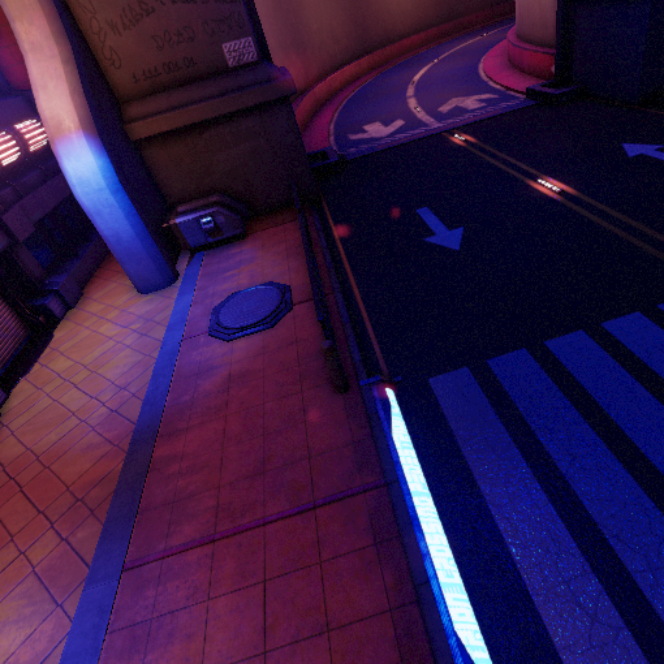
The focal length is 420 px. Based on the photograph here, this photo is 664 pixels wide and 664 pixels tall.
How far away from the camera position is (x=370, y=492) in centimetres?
577

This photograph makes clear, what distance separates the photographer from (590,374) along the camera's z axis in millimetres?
6331

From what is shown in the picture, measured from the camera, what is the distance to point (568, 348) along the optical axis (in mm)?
6829

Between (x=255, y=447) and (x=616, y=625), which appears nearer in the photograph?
(x=616, y=625)

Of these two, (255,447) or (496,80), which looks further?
(496,80)

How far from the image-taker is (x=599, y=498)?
16.5 feet

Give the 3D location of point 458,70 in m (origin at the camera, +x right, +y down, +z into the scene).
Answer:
(9.04, -18.60, 27.57)

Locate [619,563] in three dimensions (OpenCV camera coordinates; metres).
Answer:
(3.12, 2.48, 4.51)

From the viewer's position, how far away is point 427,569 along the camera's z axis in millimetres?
4873

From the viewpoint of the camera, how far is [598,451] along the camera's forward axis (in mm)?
5442

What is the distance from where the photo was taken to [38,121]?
514 inches

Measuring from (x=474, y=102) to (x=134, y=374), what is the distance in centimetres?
2039

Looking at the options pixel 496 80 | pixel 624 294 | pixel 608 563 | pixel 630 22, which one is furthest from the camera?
pixel 496 80

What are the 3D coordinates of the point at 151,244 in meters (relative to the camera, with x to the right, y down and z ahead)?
(-4.91, -2.48, 11.66)

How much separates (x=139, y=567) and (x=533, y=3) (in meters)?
28.1

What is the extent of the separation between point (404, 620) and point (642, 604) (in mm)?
2402

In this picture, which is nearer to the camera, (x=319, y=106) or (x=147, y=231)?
(x=147, y=231)

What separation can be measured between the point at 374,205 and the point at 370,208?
11.3 inches

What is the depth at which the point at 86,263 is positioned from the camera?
1443cm

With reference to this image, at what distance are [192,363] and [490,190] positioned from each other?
966 centimetres

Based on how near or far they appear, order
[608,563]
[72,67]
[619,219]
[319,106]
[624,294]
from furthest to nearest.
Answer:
[319,106] > [72,67] > [619,219] > [624,294] > [608,563]

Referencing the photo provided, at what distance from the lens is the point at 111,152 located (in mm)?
10645

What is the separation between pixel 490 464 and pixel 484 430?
0.55 metres
